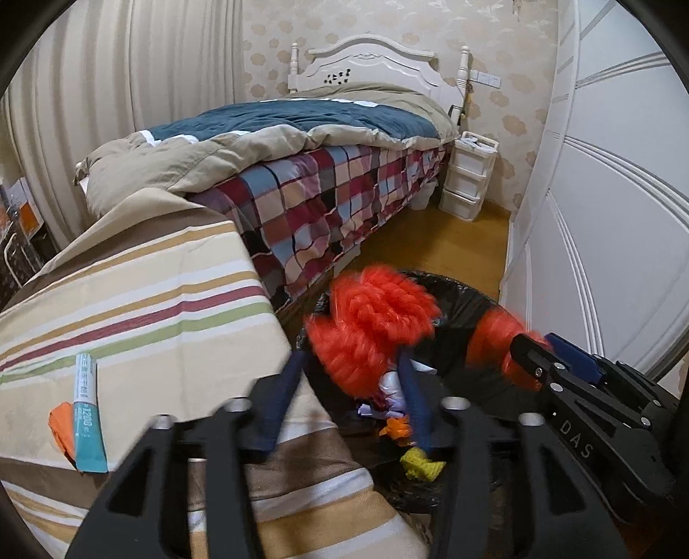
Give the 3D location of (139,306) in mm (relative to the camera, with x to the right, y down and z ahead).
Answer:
(-176, 15, 174)

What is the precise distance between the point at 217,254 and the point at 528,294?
83.9 centimetres

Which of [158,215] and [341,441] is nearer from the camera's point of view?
[341,441]

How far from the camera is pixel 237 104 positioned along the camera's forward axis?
139.6 cm

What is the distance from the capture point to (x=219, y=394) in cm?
13.4

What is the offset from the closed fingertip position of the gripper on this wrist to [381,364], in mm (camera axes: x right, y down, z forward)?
(18, 2, -7)

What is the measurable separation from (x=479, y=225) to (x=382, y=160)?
1106mm

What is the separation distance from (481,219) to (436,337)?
1704 mm

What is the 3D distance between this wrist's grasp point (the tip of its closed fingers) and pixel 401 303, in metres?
0.04

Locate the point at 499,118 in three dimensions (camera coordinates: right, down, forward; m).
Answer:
(1.078, -1.196, 1.334)

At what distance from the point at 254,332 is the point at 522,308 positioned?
822 millimetres

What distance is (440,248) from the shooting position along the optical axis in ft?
4.50

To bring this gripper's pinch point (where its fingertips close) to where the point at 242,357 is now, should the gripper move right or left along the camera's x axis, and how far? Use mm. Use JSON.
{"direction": "left", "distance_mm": 65}

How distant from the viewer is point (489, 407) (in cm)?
25.6

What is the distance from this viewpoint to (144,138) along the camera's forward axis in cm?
63.9

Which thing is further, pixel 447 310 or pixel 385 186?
pixel 385 186

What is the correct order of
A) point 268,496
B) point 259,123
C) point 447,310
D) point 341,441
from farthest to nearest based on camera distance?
point 259,123, point 447,310, point 341,441, point 268,496

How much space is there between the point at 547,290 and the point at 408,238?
0.94 metres

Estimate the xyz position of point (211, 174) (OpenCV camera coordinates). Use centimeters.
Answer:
(-22.1, -18.9, 36.6)

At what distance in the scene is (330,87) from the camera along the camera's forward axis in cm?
156.8

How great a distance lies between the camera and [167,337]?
157 millimetres

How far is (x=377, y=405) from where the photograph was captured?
29.8 cm

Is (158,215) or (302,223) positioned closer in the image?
(158,215)

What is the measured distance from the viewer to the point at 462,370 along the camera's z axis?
0.30m

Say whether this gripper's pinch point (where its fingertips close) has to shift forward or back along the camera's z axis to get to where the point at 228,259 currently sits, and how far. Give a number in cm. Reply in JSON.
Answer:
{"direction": "forward", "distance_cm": 9.3}

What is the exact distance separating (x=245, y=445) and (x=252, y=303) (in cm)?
13.7

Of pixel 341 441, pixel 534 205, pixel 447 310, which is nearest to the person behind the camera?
pixel 341 441
